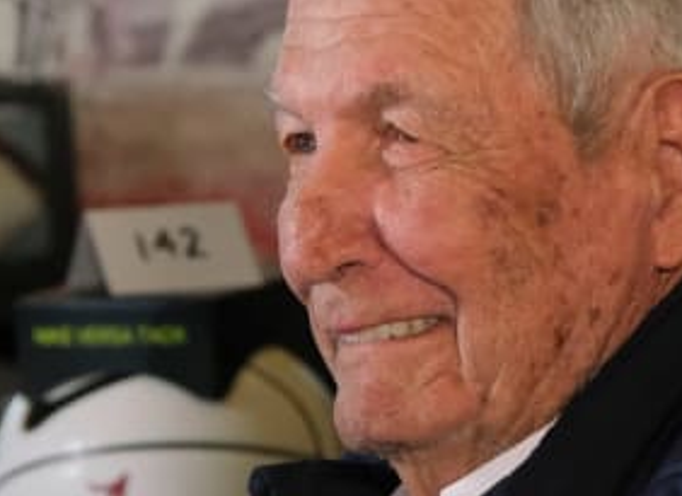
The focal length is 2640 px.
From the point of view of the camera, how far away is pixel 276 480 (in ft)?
4.91

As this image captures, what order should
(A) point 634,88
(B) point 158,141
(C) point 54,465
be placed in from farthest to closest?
(B) point 158,141
(C) point 54,465
(A) point 634,88

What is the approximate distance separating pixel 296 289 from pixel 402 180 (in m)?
0.09

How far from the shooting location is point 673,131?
50.6 inches

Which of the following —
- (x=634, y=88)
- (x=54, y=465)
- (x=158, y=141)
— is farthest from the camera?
(x=158, y=141)

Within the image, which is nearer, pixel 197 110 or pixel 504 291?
pixel 504 291

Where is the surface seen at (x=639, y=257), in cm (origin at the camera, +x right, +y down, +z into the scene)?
(15, 0, 131)

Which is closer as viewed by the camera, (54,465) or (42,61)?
(54,465)

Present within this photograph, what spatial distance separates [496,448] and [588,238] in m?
0.12

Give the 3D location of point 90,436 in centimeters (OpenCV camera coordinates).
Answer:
(-19, 14, 198)

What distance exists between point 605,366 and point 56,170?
60.9 inches

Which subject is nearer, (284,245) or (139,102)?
(284,245)

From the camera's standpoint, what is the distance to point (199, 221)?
87.4 inches

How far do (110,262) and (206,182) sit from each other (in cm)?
77

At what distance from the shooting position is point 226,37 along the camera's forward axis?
9.54 feet

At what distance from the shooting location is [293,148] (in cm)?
140

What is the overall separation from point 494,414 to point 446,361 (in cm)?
4

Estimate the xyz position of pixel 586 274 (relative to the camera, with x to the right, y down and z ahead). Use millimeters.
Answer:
(120, 13, 1300)

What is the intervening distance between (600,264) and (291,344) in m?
0.92

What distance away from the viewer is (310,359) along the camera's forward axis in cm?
250

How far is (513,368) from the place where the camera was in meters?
1.31

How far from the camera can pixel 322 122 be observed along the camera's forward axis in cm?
135

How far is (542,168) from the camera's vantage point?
1287 mm
